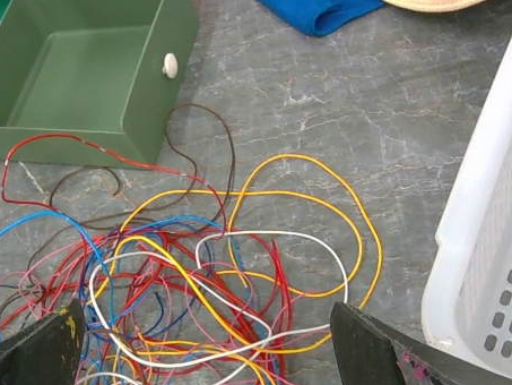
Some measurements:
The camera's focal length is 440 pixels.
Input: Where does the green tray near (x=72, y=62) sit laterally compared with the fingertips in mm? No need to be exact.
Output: left by 152 millimeters
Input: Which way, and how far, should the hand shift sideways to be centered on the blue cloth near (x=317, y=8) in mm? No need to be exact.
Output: right by 101 millimeters
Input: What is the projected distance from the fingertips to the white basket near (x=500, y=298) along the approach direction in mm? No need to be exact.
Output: about 81 millimeters
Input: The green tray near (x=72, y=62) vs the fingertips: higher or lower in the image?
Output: higher
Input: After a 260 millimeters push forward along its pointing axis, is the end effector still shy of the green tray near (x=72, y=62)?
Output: yes
